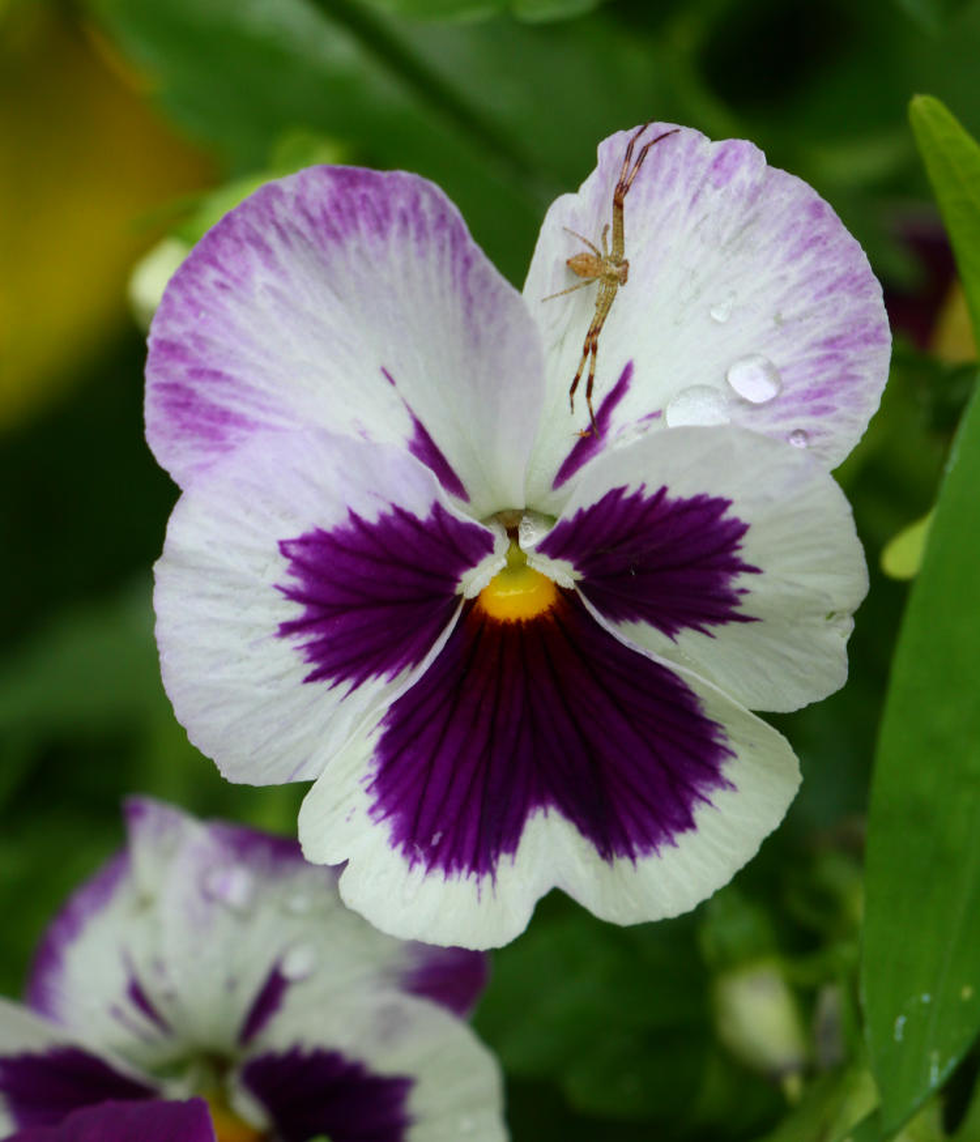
Prompt: How long would a straight line from the white and purple pansy blossom at 512,531 to the slender brown spider at 604,267 be? [centimetres] A rough figure will do.
Response: ~2 cm

Prompt: How long would a straight line from the white petal at 346,332 to the spot at 554,604 be? [centimetres] A rough figure will do.
Response: ~2 cm

Prompt: How long would a straight line from the spot at 179,839 to the spot at 502,778 be? [centimetres] A rough figure will do.
Response: ~3 cm

Prompt: Let me know the depth of the white petal at 346,332. [centimetres] A rough figure will do.
Response: ~14 cm

Prompt: How far does the camera sit from the slender brown spider at 604,267? [centimetres] A rough figure will do.
Response: ~14 cm

Prompt: Ranking the spot at 179,839 and the white and purple pansy blossom at 512,531 by distance from the camera, which comes out farther?
Response: The spot at 179,839

Prompt: depth from camera for the spot at 670,319
[centimetres] A rough figure will do.
Response: ~14 cm

